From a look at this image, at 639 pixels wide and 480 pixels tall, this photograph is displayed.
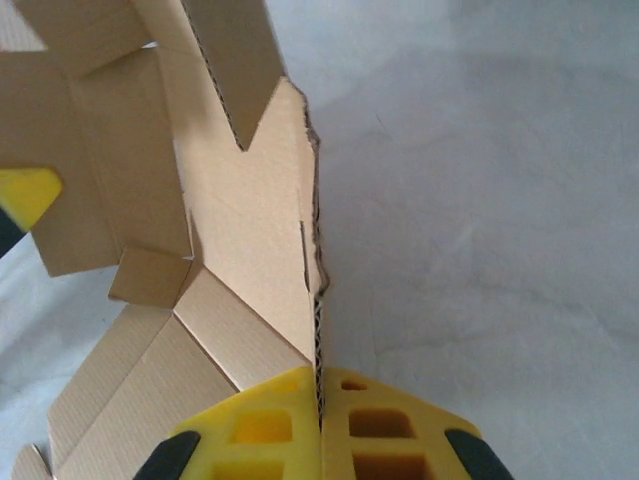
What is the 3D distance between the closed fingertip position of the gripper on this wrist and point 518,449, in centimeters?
13.8

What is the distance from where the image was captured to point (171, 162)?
0.268m

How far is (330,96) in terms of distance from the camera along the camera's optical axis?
14.13 inches

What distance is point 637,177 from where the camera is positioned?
207 mm

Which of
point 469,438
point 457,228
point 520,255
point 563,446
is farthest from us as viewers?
point 457,228

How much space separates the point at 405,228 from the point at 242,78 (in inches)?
5.54

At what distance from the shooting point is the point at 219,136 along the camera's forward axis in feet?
0.706

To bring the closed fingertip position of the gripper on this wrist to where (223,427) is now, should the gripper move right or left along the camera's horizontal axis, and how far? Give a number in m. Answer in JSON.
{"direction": "left", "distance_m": 0.017}

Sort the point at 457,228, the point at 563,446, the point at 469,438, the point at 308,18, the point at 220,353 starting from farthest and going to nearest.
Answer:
the point at 308,18 > the point at 220,353 > the point at 457,228 > the point at 563,446 > the point at 469,438

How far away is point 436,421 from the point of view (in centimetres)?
6.5

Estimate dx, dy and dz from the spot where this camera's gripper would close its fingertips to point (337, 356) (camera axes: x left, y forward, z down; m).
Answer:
(-0.013, 0.146, 0.035)

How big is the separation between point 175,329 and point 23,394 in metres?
0.203

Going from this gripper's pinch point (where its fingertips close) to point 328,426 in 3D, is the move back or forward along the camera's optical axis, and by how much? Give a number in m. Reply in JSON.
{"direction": "back", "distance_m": 0.027}

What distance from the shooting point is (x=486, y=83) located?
0.283 meters

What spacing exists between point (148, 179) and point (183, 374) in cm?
13.7

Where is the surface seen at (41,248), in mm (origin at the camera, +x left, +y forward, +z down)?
(187, 266, 5)

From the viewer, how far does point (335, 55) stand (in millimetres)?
384

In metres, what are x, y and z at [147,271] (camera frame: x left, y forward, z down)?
(0.124, 0.290, 0.022)

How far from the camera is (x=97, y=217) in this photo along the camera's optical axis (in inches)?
10.62

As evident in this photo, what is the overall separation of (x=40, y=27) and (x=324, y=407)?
0.249 metres

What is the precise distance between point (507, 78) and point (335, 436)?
0.291m

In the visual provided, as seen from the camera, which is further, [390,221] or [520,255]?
[390,221]

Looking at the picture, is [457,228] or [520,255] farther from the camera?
[457,228]

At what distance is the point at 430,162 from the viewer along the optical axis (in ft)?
0.897

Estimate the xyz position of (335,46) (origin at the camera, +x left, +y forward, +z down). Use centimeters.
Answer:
(-2.1, 39.1, -19.5)

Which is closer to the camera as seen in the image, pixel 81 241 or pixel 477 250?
pixel 477 250

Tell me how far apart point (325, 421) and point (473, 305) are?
172 millimetres
